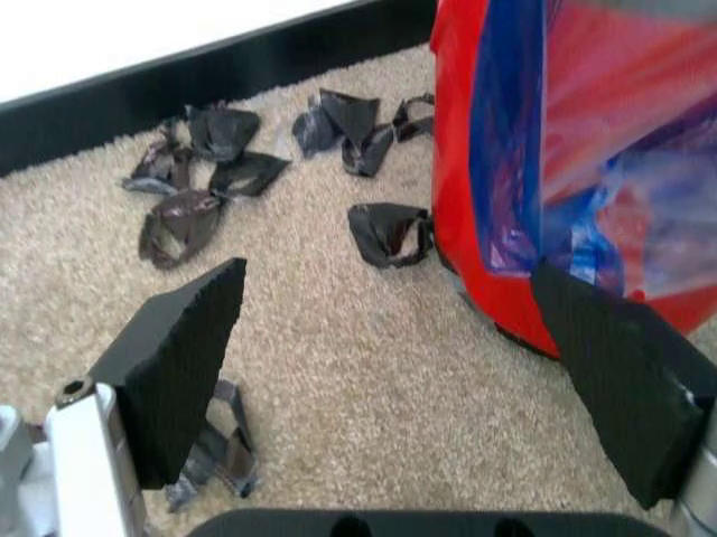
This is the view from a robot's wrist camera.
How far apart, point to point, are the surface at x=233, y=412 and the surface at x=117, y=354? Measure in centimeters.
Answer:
14 cm
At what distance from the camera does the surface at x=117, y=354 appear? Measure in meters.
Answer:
0.08 m
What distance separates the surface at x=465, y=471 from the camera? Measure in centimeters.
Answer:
19 cm
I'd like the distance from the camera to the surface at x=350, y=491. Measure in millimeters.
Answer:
190 mm
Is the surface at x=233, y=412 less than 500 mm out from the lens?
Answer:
Yep
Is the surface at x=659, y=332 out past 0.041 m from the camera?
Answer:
Yep
